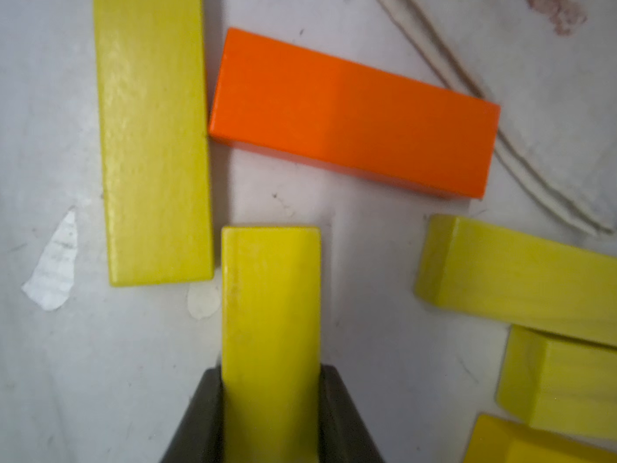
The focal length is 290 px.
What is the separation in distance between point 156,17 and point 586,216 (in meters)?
0.169

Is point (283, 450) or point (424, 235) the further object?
point (424, 235)

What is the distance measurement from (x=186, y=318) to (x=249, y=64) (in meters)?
0.078

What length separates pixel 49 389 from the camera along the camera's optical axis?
85 mm

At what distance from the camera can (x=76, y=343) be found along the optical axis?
0.086 meters

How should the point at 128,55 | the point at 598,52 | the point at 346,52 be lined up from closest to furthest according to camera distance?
the point at 128,55 → the point at 346,52 → the point at 598,52

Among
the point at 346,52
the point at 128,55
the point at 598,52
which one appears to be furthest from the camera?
the point at 598,52

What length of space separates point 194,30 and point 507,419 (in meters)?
0.174

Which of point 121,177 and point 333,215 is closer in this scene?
point 121,177

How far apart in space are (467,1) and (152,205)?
0.127m

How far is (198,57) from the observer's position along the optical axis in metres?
0.077

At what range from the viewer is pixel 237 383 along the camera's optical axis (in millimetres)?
84

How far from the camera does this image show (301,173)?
103mm

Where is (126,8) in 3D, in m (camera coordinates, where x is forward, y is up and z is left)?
(0.070, 0.056, 0.049)

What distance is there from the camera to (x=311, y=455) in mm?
87

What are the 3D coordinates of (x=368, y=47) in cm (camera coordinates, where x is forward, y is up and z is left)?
(10.5, 6.0, -2.0)

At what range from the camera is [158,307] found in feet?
0.305

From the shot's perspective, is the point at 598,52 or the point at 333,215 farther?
the point at 598,52

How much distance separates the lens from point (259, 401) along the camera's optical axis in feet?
0.279

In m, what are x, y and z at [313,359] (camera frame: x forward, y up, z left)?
(0.090, -0.035, -0.001)

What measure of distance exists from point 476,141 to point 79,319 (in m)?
0.139

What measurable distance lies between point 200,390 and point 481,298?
0.094 metres

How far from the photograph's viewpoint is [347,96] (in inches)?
3.58
